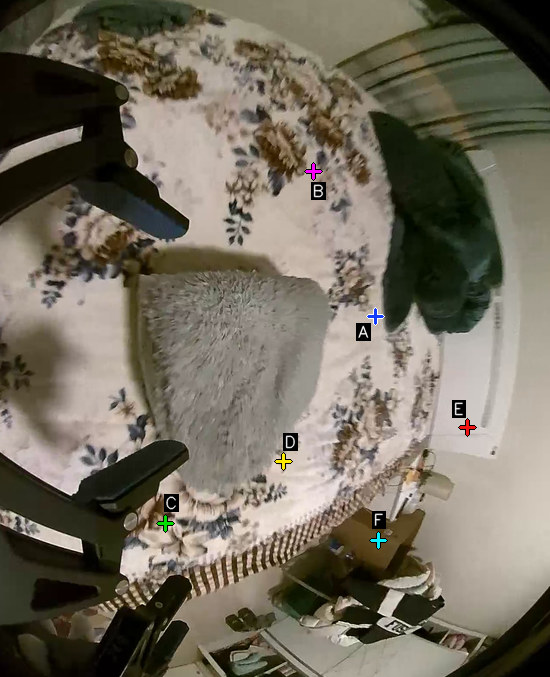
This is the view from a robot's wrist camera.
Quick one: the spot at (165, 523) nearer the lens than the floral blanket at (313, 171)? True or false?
true

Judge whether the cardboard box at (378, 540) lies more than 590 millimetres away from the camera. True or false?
true

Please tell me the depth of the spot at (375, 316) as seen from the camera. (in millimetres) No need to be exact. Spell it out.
eight hundred eighty-two millimetres

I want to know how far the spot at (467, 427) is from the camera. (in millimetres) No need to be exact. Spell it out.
one thousand two hundred eighty-five millimetres

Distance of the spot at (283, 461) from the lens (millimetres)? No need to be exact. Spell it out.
six hundred twelve millimetres

